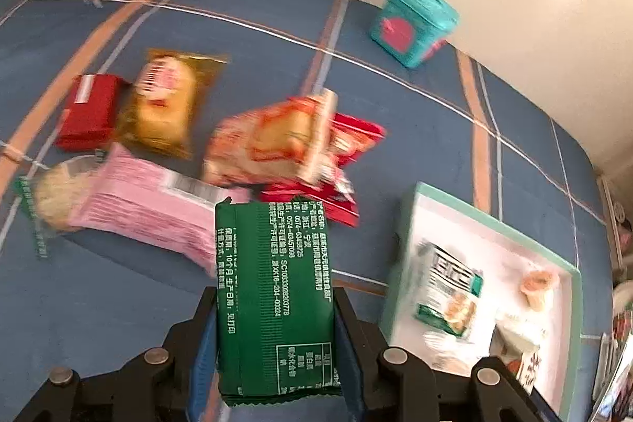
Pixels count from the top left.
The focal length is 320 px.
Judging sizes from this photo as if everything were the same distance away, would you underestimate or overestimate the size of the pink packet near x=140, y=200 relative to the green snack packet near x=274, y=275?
underestimate

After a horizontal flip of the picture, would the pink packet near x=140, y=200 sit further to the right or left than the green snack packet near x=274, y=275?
right

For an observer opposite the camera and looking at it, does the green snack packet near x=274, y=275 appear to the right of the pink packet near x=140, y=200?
no

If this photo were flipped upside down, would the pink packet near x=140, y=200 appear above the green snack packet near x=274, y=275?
no

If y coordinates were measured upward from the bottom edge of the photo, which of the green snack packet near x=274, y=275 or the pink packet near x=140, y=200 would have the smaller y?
the green snack packet

